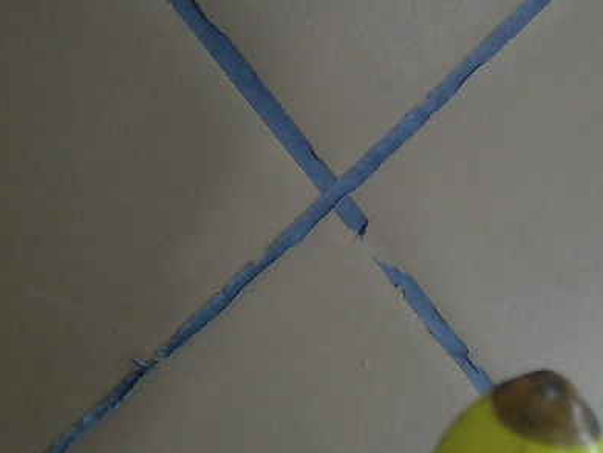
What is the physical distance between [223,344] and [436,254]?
0.114m

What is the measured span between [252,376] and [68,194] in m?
0.117

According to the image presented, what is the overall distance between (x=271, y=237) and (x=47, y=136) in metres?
0.100

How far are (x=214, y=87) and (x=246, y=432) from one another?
0.528 feet

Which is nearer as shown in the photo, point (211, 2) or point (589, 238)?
point (211, 2)

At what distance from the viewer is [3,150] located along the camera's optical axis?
27.1 centimetres

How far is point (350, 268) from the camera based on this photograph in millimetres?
340

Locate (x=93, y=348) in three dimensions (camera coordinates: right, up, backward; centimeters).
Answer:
(-8.4, -5.0, -30.3)

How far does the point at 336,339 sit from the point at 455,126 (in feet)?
0.388

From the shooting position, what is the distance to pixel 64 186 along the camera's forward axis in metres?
0.282

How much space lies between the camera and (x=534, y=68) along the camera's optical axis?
351 mm

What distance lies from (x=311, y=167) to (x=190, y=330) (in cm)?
8.8

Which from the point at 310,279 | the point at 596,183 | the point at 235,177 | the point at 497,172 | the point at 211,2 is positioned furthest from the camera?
the point at 596,183

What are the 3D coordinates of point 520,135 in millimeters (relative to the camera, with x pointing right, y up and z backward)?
(111, 47, -358)

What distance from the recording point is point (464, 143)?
0.347m

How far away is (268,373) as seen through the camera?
0.338 metres

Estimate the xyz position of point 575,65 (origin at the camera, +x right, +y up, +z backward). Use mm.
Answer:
(141, 83, -360)

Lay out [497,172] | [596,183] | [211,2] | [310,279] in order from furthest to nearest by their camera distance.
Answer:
1. [596,183]
2. [497,172]
3. [310,279]
4. [211,2]

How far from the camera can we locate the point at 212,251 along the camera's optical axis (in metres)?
0.311

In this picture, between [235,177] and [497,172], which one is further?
[497,172]

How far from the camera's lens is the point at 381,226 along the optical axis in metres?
0.340

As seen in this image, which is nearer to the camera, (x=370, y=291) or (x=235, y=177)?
(x=235, y=177)

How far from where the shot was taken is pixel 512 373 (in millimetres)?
401
